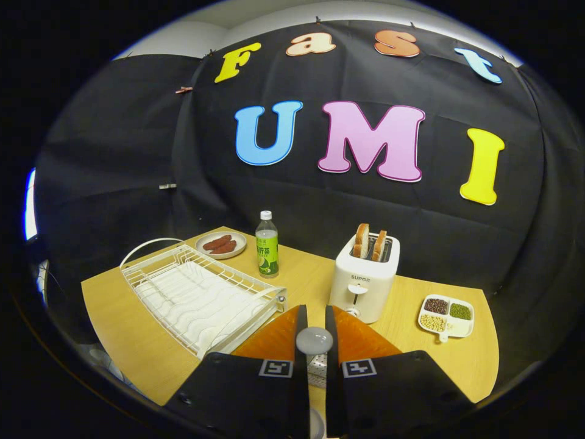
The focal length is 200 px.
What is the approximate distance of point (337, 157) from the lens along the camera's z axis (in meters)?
0.616

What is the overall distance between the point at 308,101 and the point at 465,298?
900 millimetres

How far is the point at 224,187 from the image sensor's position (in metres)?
0.878

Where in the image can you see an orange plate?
(362, 338)

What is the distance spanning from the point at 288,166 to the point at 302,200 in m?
0.153

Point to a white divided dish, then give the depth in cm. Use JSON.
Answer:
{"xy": [448, 316], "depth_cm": 30.4}

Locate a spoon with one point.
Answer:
(314,339)

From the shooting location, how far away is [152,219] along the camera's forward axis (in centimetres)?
92.0

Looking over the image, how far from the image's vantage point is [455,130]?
1.351 feet

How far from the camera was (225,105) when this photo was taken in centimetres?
75.4

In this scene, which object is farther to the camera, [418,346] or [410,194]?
[410,194]

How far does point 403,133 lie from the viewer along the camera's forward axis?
19.57 inches

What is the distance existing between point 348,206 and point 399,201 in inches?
6.81

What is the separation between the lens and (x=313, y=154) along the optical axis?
65.0cm

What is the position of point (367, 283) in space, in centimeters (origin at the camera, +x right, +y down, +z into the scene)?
(13.2, 13.2, 32.1)

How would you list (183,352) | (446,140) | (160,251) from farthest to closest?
1. (160,251)
2. (446,140)
3. (183,352)

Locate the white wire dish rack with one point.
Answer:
(201, 296)

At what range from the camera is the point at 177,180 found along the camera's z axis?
0.949 meters

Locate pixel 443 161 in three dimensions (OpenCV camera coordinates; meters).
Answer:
(0.459, -0.216, 0.467)

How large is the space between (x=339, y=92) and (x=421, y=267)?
0.773m

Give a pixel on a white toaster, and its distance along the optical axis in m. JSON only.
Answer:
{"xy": [364, 277], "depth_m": 0.322}

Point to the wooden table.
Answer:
[125,329]

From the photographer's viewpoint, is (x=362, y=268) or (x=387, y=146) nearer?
(x=362, y=268)
